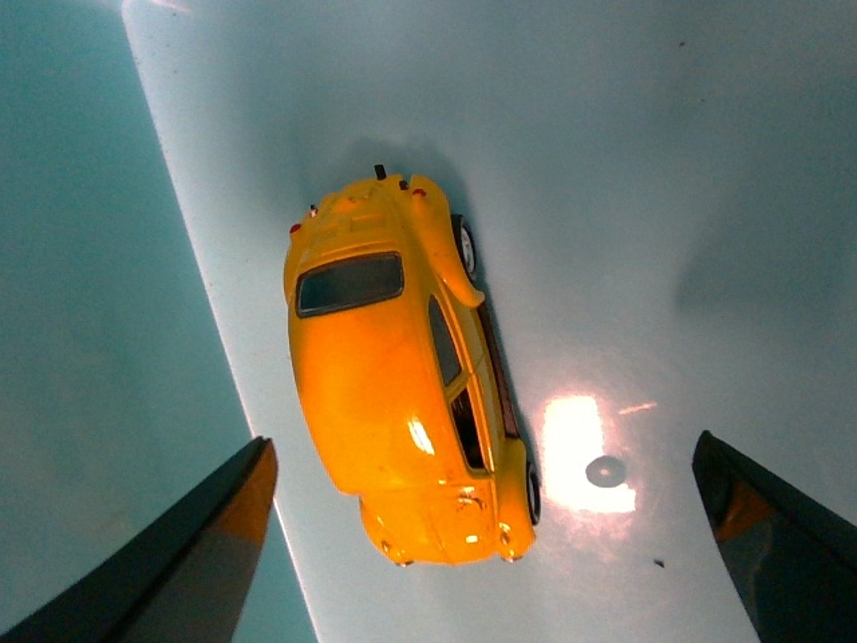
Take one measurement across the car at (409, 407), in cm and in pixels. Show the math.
True size ~ 9.2 cm
Edge pixels: (347, 188), (453, 563)
Size in the image = sqrt((453 - 347)**2 + (563 - 188)**2) = 390 px
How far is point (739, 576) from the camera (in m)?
0.088
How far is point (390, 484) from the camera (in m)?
0.114
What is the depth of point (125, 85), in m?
0.138
